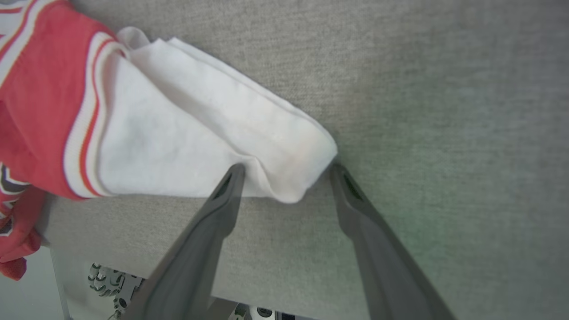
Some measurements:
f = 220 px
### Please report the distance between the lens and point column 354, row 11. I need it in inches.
It's about 2.9 inches away.

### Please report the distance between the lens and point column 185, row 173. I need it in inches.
It's about 4.0 inches away.

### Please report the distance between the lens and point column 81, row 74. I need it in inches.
It's about 3.2 inches away.

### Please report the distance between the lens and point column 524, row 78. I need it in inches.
It's about 2.6 inches away.

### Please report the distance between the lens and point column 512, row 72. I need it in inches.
It's about 2.6 inches away.

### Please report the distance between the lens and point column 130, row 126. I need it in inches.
It's about 3.4 inches away.

